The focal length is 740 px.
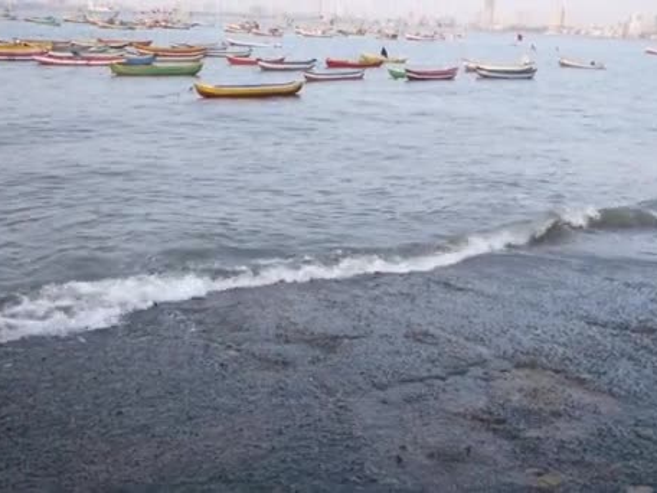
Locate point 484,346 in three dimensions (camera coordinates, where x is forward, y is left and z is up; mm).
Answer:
(8950, -1894, -1213)

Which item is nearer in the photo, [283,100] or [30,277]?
[30,277]

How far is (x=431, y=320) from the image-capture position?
983 cm

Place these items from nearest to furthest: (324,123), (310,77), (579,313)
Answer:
1. (579,313)
2. (324,123)
3. (310,77)

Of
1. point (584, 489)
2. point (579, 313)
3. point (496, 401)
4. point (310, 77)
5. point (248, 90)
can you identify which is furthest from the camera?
point (310, 77)

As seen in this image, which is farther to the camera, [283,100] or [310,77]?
[310,77]

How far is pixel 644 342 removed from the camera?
362 inches

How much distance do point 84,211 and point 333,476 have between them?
1139cm

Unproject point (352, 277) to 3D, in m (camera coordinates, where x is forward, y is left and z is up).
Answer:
(11.87, -0.38, -0.50)

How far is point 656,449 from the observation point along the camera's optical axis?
22.3ft

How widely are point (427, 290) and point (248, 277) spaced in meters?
2.83

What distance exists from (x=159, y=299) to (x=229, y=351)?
224 centimetres

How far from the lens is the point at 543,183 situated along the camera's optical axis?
20.5m

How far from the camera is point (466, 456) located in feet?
21.6

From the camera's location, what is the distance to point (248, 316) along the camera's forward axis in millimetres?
9947

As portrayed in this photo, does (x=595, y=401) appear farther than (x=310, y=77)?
No

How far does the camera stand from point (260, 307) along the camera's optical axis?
10.3 metres

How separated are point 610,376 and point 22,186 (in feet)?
48.9

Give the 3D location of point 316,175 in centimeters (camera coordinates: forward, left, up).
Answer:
(2114, 35, 204)

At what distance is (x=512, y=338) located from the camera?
9207 millimetres

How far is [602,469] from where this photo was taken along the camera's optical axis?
6476 mm

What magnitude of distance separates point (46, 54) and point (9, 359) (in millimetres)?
52549

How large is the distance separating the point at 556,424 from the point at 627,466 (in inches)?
31.0
